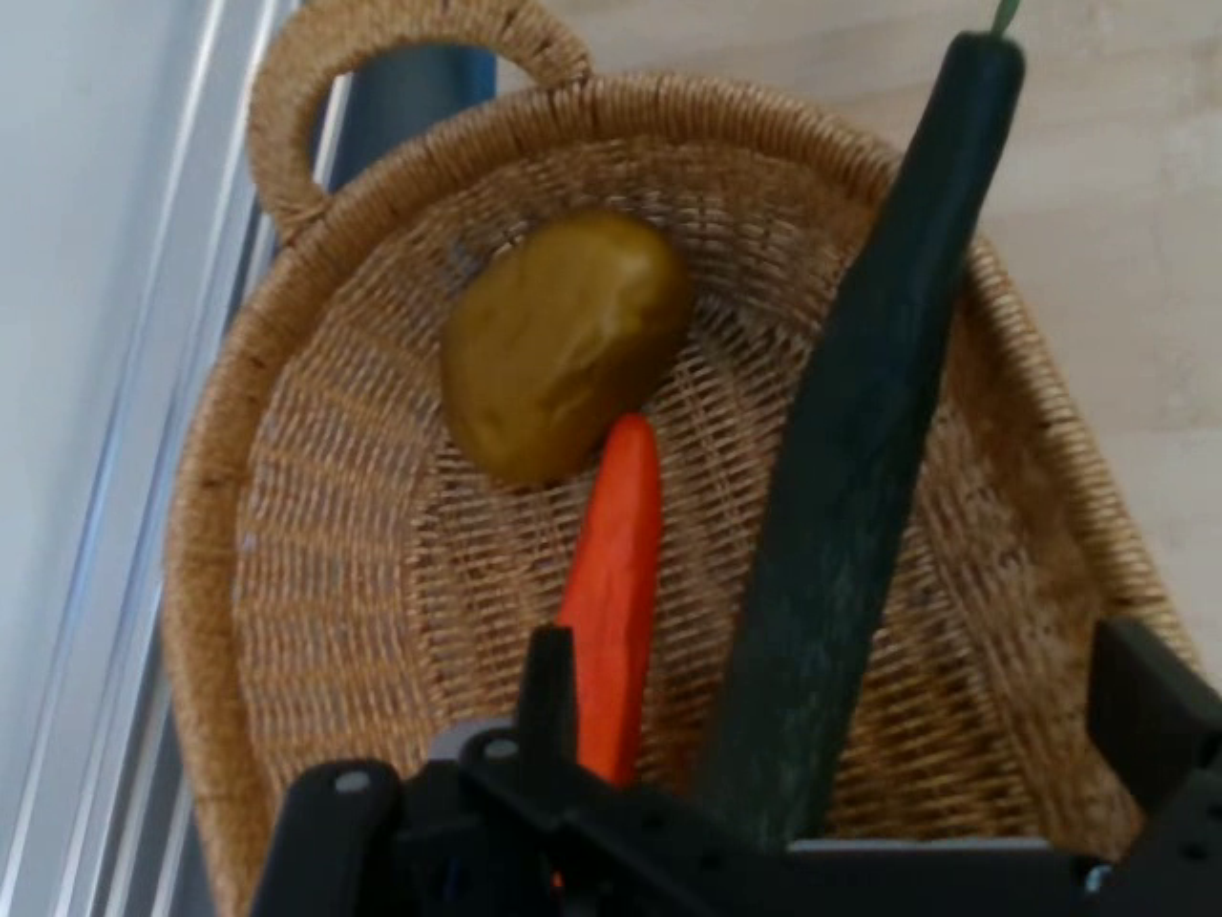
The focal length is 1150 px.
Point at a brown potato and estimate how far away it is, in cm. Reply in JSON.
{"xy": [564, 341], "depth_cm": 34.3}
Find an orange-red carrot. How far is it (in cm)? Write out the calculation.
Position in the image: (615, 583)
Opposite edges: (566, 592), (656, 603)
Size in pixels = √((656 − 566)² + (603 − 592)²) = 91 px
Actual size ≈ 2.8 cm
Depth = focal length × actual size / size in pixels = 1150 × 2.8 / 91 = 35.4 cm
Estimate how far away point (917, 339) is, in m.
0.274
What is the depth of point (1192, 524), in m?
0.329
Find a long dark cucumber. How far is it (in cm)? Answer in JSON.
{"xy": [858, 478], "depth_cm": 28.2}
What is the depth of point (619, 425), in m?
0.367
